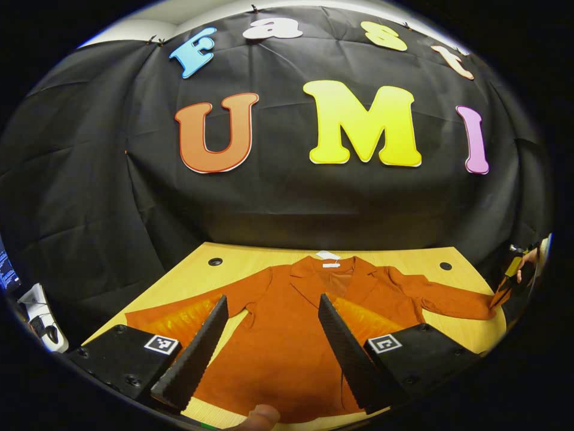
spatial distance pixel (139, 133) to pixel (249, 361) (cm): 91.5
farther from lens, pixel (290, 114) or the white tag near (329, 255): white tag near (329, 255)
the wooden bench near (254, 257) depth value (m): 0.682
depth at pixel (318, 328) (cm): 33.5
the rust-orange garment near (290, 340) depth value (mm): 306
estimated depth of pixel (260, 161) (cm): 55.7
